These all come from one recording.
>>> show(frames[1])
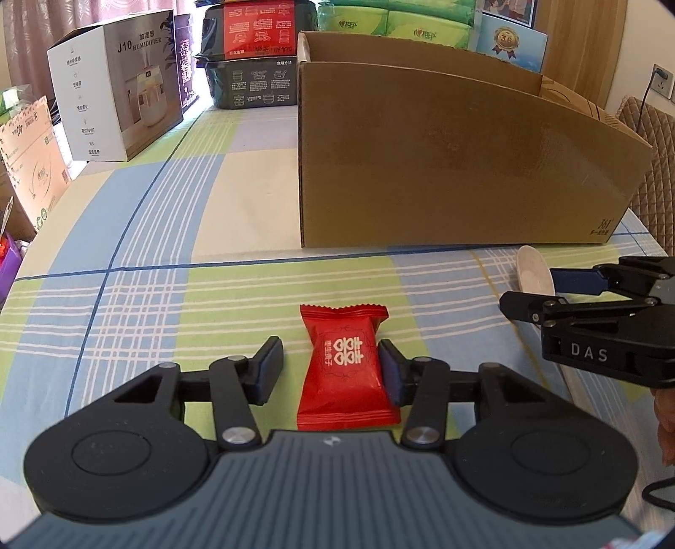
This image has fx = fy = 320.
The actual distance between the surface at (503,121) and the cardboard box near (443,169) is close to 5 centimetres.
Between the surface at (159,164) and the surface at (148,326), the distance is 22 centimetres.
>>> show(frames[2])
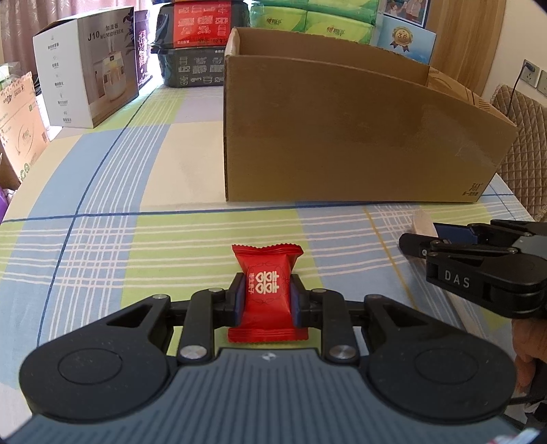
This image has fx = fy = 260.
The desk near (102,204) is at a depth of 21 centimetres.
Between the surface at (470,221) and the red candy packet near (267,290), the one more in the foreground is the red candy packet near (267,290).
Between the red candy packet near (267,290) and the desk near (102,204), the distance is 19 centimetres.
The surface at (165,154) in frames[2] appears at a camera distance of 27 centimetres.
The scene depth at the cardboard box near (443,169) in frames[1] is 18 centimetres.
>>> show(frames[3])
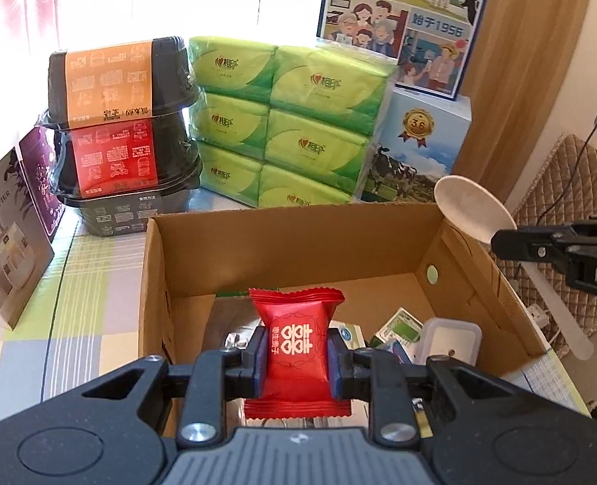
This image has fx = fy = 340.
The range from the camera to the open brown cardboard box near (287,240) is 36 centimetres.
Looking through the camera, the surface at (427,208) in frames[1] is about 20 centimetres away.
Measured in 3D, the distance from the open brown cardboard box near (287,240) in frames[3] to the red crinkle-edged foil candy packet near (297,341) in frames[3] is 22 centimetres.
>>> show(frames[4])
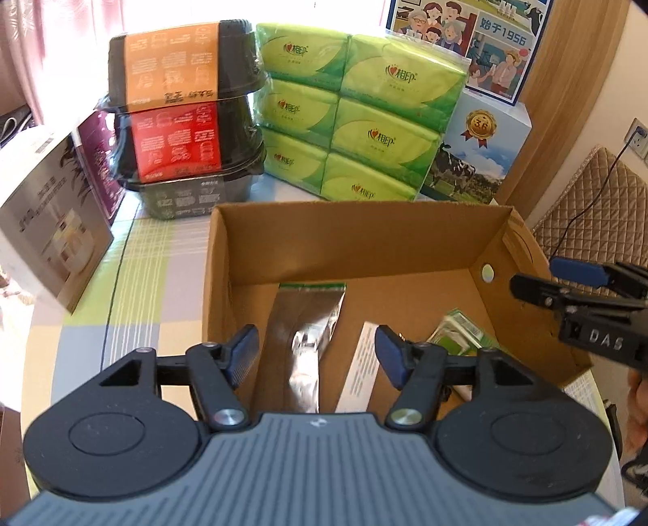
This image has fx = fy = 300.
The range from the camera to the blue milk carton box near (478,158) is 40 centimetres.
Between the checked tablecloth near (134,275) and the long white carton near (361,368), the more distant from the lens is the checked tablecloth.
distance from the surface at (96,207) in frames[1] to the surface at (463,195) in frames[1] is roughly 34 centimetres
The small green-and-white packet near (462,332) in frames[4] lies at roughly 29 centimetres from the camera.
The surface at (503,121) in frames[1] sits 15 centimetres from the camera.
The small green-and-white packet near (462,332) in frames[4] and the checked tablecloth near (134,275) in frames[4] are 40 centimetres apart.
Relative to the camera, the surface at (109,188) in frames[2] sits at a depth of 23 centimetres.
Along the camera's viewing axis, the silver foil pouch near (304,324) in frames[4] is 27 centimetres out.
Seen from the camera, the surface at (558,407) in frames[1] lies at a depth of 6 centimetres.
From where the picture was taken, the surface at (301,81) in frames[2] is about 15 centimetres away.
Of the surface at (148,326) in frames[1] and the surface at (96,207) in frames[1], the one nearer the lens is the surface at (148,326) in frames[1].
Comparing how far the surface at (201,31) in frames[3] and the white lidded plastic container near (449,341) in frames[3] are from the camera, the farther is the surface at (201,31) in frames[3].
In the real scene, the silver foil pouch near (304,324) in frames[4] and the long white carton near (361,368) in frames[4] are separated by 7 centimetres, point to point.
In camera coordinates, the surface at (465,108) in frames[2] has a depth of 16 centimetres.
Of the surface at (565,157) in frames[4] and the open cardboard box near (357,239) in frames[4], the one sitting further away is the surface at (565,157) in frames[4].
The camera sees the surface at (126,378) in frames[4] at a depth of 8 centimetres.
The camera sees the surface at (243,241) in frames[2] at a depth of 20 centimetres.
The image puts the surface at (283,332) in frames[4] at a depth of 29 centimetres.
